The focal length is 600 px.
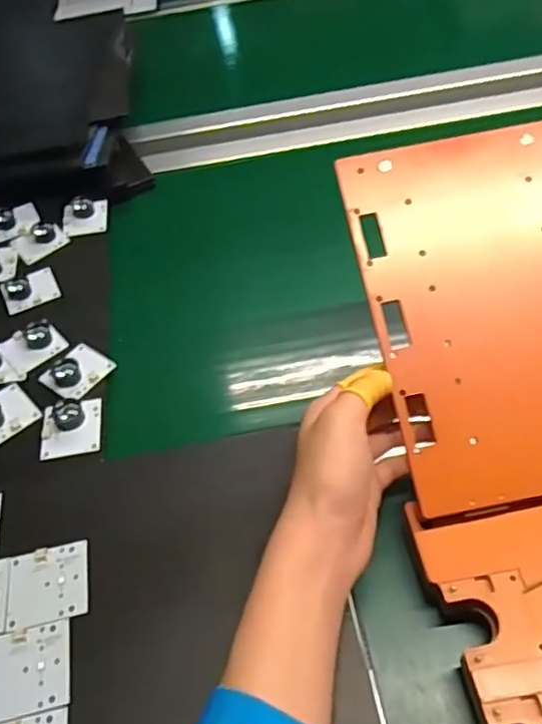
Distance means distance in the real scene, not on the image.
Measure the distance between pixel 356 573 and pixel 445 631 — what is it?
91 mm

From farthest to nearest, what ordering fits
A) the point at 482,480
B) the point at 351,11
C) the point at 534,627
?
the point at 351,11 > the point at 482,480 > the point at 534,627

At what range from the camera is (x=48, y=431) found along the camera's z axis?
17.87 inches

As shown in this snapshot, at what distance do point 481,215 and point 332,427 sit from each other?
0.177m

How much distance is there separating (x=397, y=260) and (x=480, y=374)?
87 millimetres

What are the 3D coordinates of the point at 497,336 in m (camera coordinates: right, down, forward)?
(0.140, -0.016, 0.373)

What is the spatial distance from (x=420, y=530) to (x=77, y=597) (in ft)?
0.666

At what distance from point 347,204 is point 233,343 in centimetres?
39.9

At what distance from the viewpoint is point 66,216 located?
0.613 metres

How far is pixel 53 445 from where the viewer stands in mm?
446

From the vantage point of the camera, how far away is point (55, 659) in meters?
0.323

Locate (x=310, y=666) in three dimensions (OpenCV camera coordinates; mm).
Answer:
(18, 141, 281)

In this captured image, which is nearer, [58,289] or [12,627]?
[12,627]

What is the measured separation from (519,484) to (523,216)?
0.552ft

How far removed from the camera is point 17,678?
31.6 centimetres

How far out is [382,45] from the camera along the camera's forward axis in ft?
3.772

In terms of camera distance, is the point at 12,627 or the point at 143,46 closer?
the point at 12,627

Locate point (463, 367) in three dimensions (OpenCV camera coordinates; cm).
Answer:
(11.7, 0.3, 36.6)

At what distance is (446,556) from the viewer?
0.348m

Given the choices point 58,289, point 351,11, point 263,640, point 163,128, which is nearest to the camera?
point 263,640

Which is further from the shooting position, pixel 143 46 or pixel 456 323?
pixel 143 46

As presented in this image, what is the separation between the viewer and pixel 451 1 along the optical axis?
1119mm

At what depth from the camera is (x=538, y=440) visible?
1.176 feet
